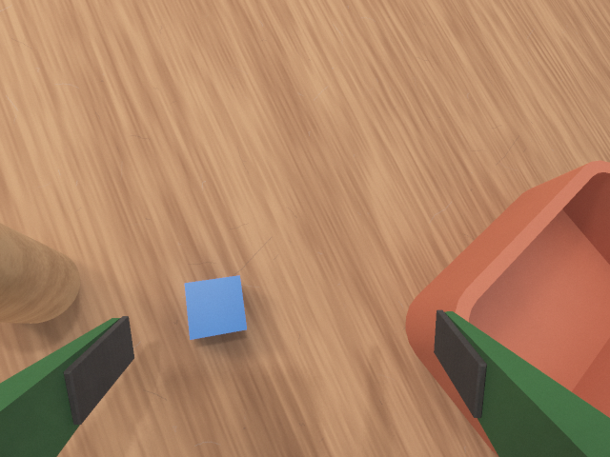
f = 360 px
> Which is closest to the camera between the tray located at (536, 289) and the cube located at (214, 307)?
The cube.
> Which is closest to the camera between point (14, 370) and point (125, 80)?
Point (14, 370).
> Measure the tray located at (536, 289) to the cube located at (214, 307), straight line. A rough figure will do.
Approx. 208 millimetres.
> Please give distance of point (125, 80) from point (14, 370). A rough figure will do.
Approx. 163 millimetres.
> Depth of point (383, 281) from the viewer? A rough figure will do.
Approx. 220 millimetres.
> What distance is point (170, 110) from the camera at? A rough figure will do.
Approx. 217 millimetres.
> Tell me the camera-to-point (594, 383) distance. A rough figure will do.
Approx. 221 millimetres.
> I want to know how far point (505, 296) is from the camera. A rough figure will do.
Approx. 234 millimetres.
